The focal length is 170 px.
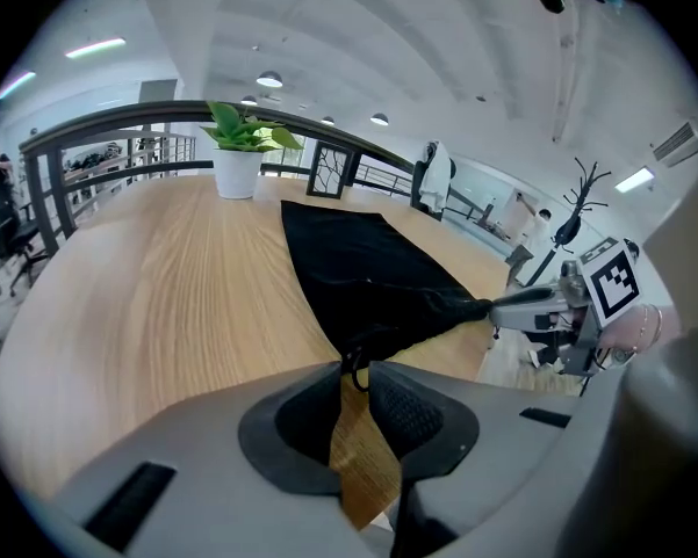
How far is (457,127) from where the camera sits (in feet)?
10.83

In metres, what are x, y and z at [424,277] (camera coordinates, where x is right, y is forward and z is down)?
(0.108, 0.238, -0.002)

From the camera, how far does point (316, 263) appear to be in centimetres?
19.6

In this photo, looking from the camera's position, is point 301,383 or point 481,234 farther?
point 481,234

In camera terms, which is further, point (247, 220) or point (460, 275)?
point (460, 275)

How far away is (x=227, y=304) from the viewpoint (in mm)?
126

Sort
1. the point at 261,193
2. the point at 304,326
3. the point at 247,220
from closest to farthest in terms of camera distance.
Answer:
the point at 304,326, the point at 247,220, the point at 261,193

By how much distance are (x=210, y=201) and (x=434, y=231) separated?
63.2 cm

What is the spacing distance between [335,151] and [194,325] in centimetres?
50.7

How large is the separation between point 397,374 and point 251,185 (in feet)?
1.35

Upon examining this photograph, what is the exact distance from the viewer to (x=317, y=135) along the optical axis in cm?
66.5

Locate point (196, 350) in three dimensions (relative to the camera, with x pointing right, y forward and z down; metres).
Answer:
(-0.100, 0.090, 0.048)

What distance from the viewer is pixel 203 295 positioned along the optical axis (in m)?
0.12

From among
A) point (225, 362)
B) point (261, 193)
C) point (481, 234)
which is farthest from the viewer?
point (481, 234)

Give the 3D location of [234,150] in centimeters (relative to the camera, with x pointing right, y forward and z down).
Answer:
(-21.0, 24.2, -23.4)

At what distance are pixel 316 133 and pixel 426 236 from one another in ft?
2.24

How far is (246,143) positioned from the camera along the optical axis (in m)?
0.24

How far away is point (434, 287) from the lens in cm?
22.5

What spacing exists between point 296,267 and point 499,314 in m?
0.26

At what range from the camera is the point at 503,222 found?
3493mm

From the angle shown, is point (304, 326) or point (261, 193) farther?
point (261, 193)

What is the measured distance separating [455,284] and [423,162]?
3.061 ft

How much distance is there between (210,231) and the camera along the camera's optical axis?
7.83 inches
